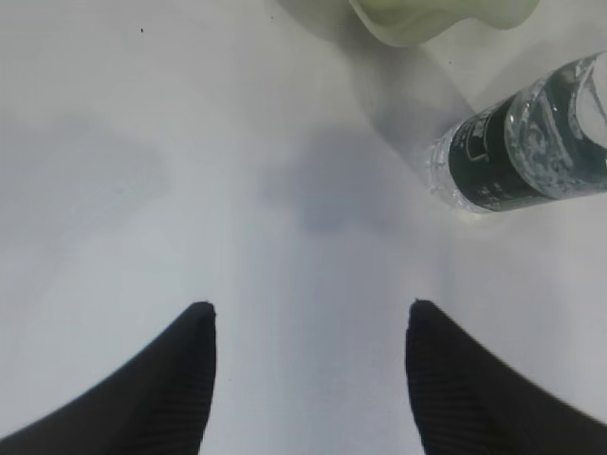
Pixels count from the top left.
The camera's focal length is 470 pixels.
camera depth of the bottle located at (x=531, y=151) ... 0.196 m
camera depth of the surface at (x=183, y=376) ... 0.091 m
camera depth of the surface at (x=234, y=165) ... 0.260 m
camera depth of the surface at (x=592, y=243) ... 0.301 m
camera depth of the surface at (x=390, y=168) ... 0.278 m
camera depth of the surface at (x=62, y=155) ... 0.244 m
